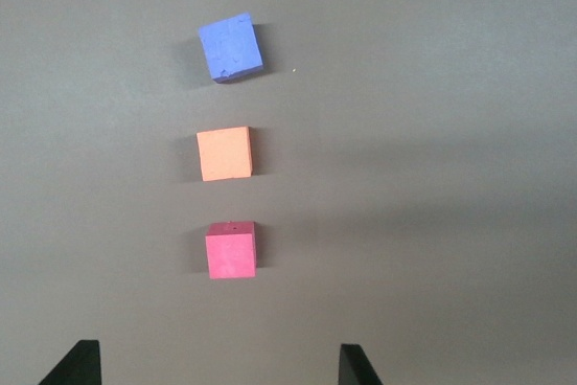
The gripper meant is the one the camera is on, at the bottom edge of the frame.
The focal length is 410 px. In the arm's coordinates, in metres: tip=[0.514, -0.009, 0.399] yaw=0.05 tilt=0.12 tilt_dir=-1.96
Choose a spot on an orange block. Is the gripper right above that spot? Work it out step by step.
Orange block: pixel (225, 151)
Going straight down, the gripper lands at: (253, 201)
Offset right in the image ≈ -0.030 m
Offset up in the image ≈ 0.072 m
Image right, in the arm's axes = (cos(yaw), sin(yaw)) = (cos(0.05), sin(0.05)) = (0.999, 0.050)
Image up, in the arm's axes = (-sin(yaw), cos(yaw)) = (-0.050, 0.999)
Move = offset right * image right + offset up * image up = -0.030 * (0.999, 0.050) + 0.072 * (-0.050, 0.999) = (-0.034, 0.070) m
New position = tip + move = (0.514, -0.009) + (-0.034, 0.070) = (0.480, 0.061) m
Length of the move = sqrt((-0.034)^2 + 0.070^2) = 0.078 m
Lined up (within 0.02 m)? 0.078 >= 0.02, so no
